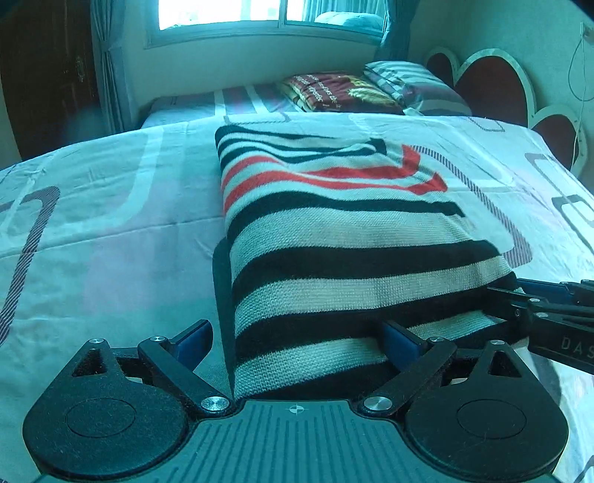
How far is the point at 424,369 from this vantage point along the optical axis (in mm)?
77

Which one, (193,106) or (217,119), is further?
(193,106)

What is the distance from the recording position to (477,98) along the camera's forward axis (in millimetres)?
1290

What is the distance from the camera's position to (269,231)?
0.155 m

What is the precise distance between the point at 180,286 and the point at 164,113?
140.7cm

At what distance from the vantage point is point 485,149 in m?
0.448

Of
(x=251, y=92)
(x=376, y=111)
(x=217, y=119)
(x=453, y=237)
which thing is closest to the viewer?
(x=453, y=237)

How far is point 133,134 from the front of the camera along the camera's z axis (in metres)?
0.369

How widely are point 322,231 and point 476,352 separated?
0.339 feet

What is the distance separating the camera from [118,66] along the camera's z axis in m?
1.070

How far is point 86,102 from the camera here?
1.205 metres

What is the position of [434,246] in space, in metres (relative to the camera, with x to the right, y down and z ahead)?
(0.092, -0.007, 0.170)

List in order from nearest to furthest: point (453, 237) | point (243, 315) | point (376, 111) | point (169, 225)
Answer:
point (243, 315) → point (453, 237) → point (169, 225) → point (376, 111)

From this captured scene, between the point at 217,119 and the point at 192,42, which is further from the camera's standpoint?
the point at 192,42

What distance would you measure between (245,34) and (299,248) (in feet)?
6.051

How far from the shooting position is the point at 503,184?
361 millimetres

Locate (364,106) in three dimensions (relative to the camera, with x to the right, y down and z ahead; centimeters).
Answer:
(32.1, -72.9, 117.3)

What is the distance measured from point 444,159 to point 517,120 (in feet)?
4.556

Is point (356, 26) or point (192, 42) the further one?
point (356, 26)

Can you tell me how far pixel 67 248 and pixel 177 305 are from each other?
0.154 m

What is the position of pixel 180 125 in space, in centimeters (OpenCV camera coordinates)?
(-19.3, -21.7, 39.2)

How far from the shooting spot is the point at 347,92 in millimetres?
1195

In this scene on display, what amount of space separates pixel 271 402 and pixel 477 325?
14.9 centimetres
